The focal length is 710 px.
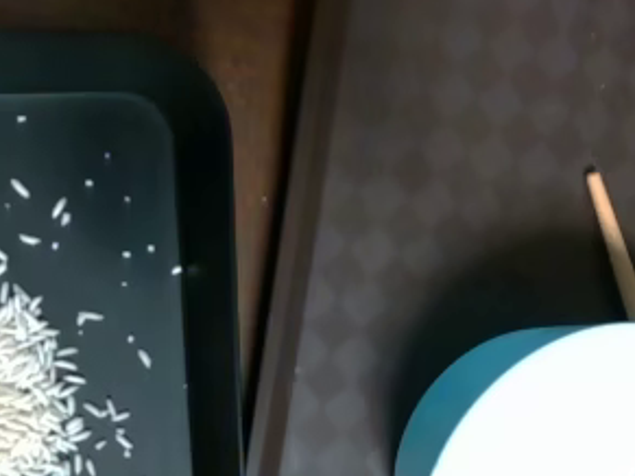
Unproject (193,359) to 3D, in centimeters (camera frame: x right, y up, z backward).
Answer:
(-3.8, -3.7, -21.4)

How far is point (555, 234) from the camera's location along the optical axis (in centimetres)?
24.8

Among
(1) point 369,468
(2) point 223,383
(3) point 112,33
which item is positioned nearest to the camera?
(3) point 112,33

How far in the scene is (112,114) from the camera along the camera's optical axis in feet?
0.664

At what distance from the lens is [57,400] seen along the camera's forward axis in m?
0.203

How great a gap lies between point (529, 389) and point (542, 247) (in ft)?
0.160

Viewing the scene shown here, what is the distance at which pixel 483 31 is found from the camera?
0.235 meters

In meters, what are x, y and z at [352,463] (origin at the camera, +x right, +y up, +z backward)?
(0.011, -0.076, -0.234)

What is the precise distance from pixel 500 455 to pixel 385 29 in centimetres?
14.7

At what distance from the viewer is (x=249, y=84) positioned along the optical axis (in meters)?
0.215

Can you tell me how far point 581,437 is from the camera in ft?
0.835

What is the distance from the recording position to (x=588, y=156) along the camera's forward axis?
0.250 meters

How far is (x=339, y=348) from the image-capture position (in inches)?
9.01

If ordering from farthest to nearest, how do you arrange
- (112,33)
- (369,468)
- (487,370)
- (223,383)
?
1. (369,468)
2. (487,370)
3. (223,383)
4. (112,33)

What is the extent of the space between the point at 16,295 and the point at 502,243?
0.156m

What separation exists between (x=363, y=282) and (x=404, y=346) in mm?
26

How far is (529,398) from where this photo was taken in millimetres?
246

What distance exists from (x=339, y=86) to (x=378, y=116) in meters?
0.016

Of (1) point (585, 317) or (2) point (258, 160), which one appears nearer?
(2) point (258, 160)

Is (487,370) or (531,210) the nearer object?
(487,370)

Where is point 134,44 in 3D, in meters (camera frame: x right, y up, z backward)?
(-0.043, 0.045, -0.168)

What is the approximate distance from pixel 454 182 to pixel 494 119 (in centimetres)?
2.4

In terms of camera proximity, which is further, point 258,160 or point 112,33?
point 258,160
